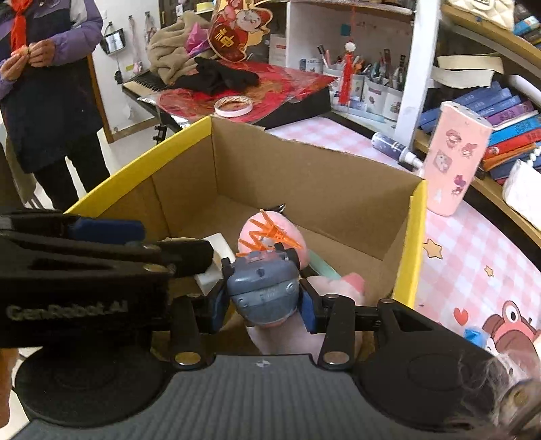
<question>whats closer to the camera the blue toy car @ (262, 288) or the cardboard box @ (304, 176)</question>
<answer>blue toy car</answer>
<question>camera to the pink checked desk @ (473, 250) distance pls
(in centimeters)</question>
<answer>27.7</answer>
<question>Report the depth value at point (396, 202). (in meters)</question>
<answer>0.211</answer>
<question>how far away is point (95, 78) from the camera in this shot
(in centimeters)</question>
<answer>163.1</answer>
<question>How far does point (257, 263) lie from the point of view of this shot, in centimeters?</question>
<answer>12.4</answer>
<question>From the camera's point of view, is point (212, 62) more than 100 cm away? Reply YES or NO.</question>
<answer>NO</answer>
